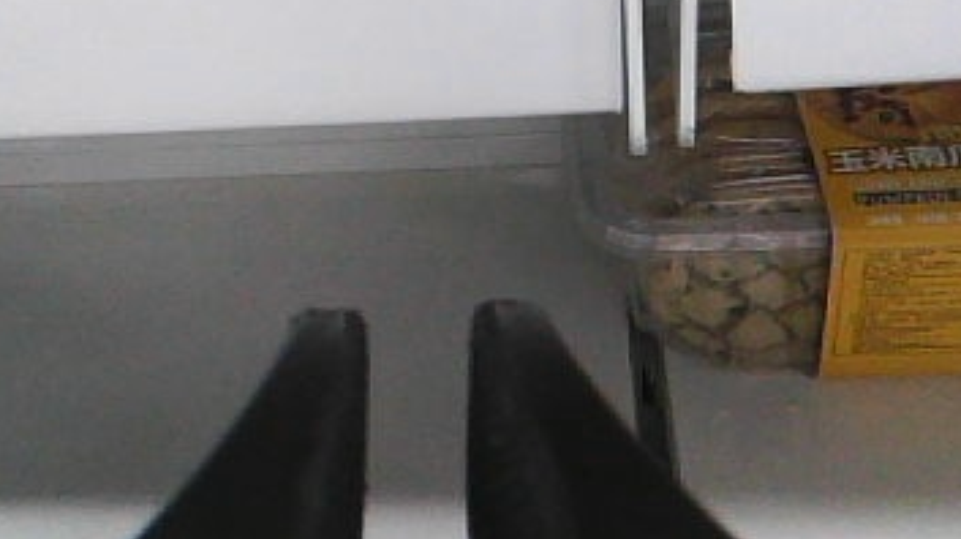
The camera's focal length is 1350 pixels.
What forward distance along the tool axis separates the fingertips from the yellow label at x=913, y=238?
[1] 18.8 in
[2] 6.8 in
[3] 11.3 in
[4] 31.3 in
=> [3]
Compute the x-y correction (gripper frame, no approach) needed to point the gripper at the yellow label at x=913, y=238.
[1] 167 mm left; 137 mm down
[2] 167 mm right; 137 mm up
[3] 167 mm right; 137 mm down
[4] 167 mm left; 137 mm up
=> [3]
